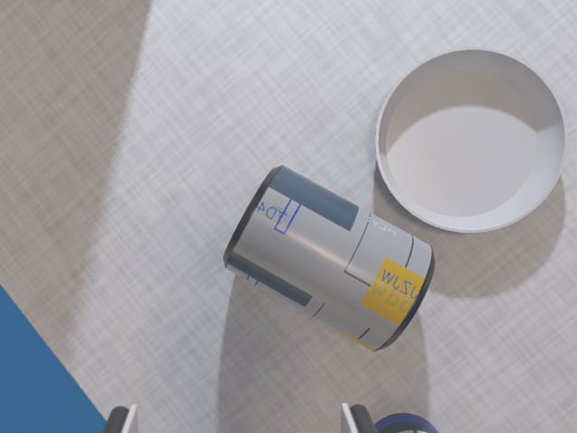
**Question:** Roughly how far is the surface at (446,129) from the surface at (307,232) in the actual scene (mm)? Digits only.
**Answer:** 135

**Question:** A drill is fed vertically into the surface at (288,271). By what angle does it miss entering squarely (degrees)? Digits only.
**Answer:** 26

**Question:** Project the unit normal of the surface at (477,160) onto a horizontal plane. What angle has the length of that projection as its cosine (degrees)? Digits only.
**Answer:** 90

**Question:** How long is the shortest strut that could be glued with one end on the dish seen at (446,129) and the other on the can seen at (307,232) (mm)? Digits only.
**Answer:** 14

